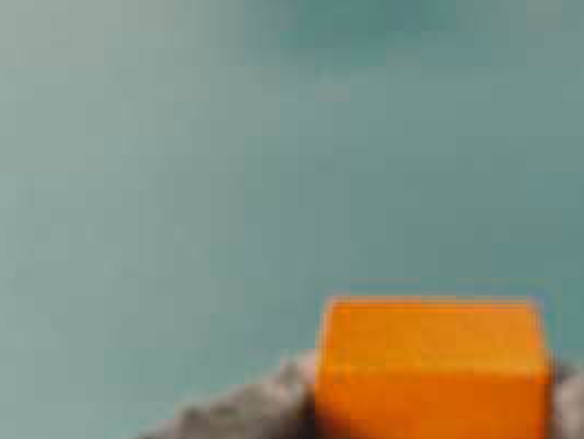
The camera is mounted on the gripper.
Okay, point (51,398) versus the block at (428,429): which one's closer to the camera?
the block at (428,429)
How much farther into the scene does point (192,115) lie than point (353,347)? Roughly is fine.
26 cm
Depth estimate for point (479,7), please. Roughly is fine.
41 cm
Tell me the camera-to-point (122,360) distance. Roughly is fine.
37 cm
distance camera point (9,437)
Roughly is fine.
37 cm
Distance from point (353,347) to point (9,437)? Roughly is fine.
23 cm
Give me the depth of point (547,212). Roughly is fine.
38 cm
